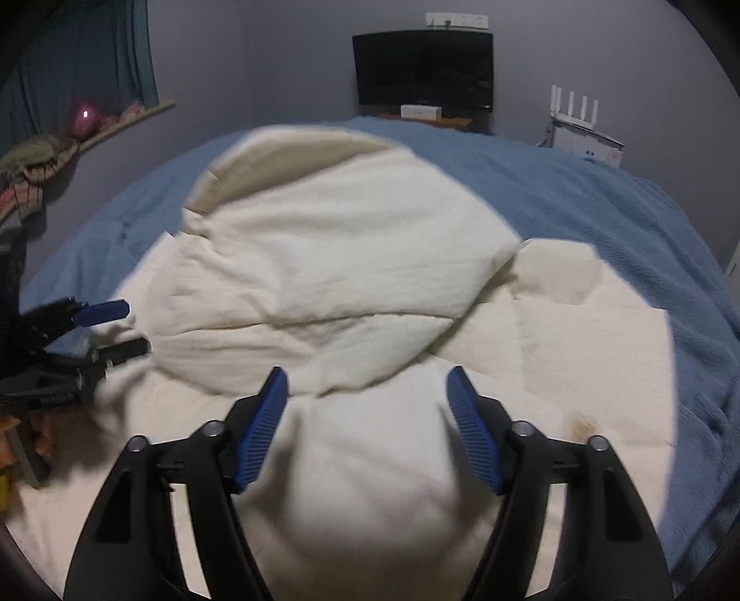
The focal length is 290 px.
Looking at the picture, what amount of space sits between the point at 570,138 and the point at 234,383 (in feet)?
4.827

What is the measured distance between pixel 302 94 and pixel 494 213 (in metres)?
1.862

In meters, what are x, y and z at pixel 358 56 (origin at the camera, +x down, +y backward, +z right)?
(-1.282, -1.079, -0.061)

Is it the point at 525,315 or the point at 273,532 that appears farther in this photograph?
the point at 525,315

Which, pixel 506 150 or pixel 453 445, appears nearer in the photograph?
pixel 453 445

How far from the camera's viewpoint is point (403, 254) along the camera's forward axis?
182mm

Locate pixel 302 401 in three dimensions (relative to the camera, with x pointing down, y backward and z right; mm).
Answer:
(53, -144, -36)

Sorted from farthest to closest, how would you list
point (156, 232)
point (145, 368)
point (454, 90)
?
point (454, 90) → point (156, 232) → point (145, 368)

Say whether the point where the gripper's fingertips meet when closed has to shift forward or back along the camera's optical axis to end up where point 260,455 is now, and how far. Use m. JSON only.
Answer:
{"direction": "back", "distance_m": 0.052}

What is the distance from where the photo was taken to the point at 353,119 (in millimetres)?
779

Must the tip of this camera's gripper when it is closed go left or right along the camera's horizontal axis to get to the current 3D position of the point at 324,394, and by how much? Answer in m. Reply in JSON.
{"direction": "left", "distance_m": 0.026}

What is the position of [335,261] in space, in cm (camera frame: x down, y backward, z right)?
(-2.7, -18.3, -2.3)

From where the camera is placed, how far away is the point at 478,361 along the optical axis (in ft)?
0.561

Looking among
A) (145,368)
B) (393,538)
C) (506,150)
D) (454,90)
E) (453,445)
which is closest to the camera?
(393,538)

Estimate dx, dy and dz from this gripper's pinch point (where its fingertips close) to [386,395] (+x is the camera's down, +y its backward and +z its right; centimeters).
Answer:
(1.3, -1.8, 0.7)

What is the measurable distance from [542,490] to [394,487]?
82mm

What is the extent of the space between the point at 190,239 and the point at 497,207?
1.170ft

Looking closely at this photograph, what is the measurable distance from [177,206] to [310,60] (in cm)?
151.6

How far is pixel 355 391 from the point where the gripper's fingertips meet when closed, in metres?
0.025

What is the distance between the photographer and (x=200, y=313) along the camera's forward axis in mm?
169

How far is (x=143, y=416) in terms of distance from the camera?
147 millimetres

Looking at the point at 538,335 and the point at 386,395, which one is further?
the point at 538,335

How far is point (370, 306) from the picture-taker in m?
0.164

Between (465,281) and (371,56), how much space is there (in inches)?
59.97

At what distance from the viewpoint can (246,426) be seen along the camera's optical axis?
0.251 feet

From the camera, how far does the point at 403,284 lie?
17.2 cm

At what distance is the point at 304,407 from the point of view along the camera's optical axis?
0.464 ft
